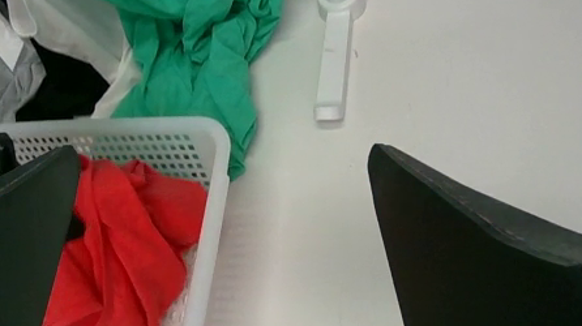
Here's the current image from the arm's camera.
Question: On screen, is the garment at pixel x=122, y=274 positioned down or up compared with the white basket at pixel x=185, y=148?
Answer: Down

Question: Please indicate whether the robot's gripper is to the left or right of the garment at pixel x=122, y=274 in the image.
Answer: Right

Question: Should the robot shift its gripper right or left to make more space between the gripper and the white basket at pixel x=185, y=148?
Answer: Right

